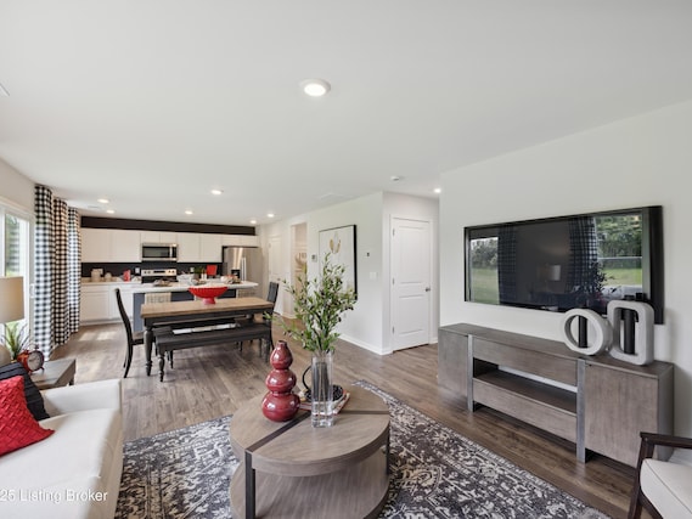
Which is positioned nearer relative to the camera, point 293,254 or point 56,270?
point 56,270

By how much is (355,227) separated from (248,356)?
8.25ft

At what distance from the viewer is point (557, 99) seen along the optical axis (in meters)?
2.00

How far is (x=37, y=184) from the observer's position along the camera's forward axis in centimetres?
441

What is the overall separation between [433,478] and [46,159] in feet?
14.6

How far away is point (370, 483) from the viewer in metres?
1.86

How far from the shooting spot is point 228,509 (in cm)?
182

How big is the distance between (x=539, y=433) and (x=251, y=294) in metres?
6.04

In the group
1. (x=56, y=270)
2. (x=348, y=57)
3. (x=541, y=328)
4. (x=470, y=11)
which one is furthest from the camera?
(x=56, y=270)

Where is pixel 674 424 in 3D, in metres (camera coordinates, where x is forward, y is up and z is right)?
(2.04, -1.09, 2.17)

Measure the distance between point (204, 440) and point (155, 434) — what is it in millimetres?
433

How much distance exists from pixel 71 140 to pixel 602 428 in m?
4.57

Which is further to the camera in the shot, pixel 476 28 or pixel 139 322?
pixel 139 322

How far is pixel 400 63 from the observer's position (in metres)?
1.68

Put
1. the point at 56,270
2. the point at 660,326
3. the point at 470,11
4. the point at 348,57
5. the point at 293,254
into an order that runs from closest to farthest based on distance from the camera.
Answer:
1. the point at 470,11
2. the point at 348,57
3. the point at 660,326
4. the point at 56,270
5. the point at 293,254

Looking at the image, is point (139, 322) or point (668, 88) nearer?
point (668, 88)

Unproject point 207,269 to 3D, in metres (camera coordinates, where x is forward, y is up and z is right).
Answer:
(8.52, -0.25, -3.56)

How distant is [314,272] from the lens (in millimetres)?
6496

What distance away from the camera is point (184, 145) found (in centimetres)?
291

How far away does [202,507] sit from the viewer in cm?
184

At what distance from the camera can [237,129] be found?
8.35ft

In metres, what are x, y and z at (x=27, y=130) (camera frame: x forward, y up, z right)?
(2.60, 0.99, -2.45)

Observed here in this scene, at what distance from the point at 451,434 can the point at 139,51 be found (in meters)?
3.13
